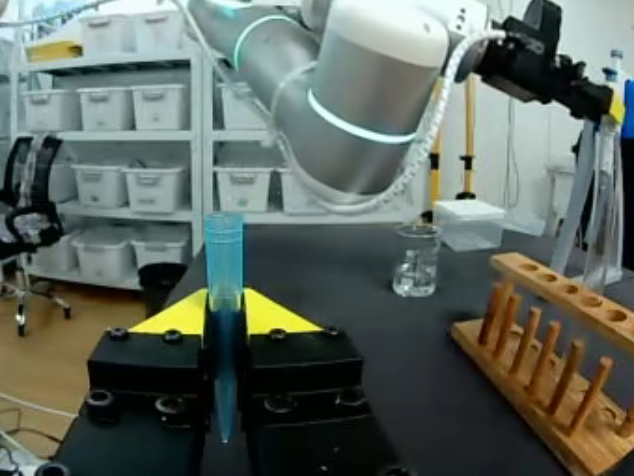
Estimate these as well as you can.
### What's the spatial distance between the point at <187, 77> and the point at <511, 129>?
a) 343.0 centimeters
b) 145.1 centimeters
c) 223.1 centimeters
c) 223.1 centimeters

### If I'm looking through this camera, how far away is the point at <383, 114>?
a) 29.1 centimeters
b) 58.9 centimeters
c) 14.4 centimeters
a) 29.1 centimeters

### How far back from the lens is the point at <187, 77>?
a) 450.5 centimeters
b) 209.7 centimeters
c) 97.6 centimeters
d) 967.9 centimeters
b) 209.7 centimeters

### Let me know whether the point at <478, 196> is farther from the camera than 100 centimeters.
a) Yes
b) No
a) Yes

